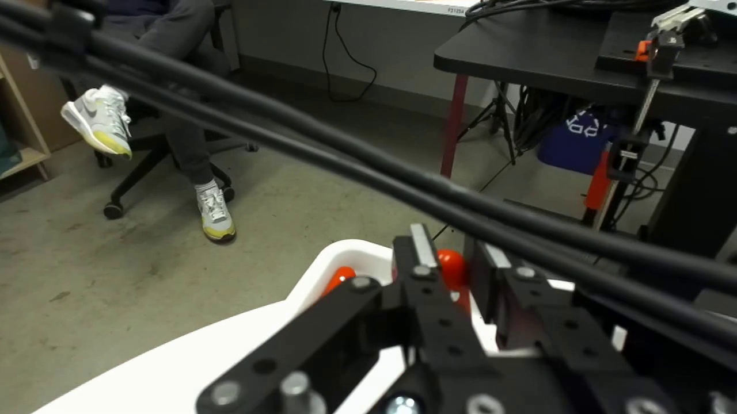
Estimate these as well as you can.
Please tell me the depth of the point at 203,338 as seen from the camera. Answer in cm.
Approx. 31.6 cm
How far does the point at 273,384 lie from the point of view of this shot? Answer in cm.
Approx. 8.4 cm
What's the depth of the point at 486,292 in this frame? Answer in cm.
Approx. 14.2 cm
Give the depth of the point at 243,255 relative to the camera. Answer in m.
Approx. 1.470 m
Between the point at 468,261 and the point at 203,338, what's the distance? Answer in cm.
Approx. 23.5 cm
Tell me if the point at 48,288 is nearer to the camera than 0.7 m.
No
